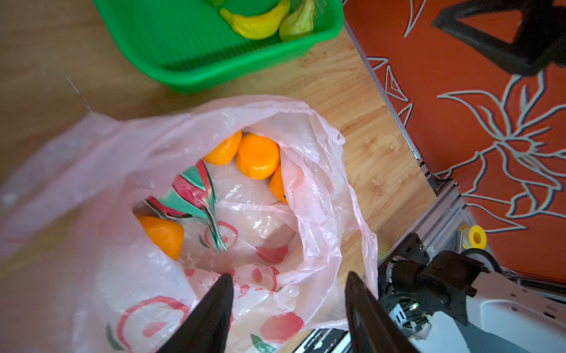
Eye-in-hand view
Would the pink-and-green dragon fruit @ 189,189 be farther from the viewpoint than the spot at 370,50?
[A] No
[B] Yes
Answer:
[A]
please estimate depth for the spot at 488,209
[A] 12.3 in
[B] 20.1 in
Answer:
[B]
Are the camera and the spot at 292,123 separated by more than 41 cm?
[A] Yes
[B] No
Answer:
[B]
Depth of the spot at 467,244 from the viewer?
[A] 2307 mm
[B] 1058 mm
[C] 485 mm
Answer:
[C]
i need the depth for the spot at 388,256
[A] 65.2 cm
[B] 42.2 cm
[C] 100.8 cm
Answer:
[B]
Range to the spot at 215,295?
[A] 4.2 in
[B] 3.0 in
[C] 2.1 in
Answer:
[B]
